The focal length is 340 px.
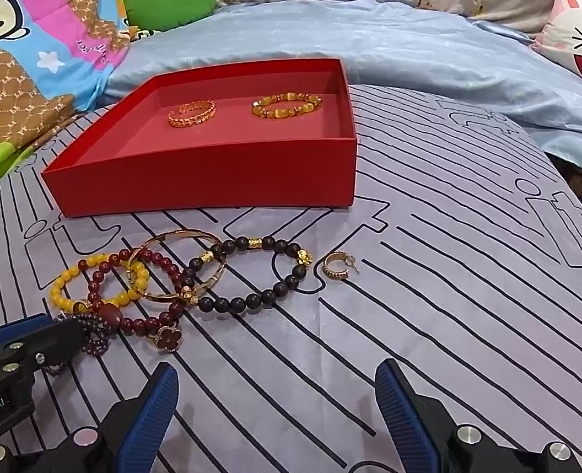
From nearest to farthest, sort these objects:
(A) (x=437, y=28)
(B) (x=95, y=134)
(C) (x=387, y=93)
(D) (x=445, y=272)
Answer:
(D) (x=445, y=272) < (B) (x=95, y=134) < (C) (x=387, y=93) < (A) (x=437, y=28)

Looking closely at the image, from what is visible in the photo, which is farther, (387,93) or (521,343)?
(387,93)

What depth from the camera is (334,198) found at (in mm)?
223

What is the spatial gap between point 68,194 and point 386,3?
118.3cm

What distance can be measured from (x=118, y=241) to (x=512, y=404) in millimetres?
262

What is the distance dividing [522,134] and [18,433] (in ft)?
1.800

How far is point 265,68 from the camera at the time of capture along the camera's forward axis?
382 millimetres

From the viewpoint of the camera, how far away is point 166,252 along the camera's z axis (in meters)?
0.212

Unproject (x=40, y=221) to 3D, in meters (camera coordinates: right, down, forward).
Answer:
(-0.234, -0.023, 0.259)

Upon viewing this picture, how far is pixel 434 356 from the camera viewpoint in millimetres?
146

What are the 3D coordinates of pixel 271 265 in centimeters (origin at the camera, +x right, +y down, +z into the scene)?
(-1.1, 1.7, 19.8)

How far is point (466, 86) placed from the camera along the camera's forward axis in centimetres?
43.8

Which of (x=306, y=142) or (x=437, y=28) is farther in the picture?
(x=437, y=28)

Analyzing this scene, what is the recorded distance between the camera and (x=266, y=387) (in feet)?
0.467

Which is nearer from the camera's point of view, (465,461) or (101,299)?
(465,461)

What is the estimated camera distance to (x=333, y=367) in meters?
0.148

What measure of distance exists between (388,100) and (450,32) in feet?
2.001

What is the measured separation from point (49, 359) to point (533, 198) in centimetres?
34.9

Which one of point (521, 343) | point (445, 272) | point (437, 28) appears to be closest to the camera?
point (521, 343)

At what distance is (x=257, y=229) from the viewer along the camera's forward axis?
0.722 feet

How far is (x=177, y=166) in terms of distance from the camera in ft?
0.698

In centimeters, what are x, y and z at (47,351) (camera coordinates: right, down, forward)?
(-11.4, 5.0, 12.3)

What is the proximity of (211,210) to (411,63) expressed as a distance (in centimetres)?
40.2
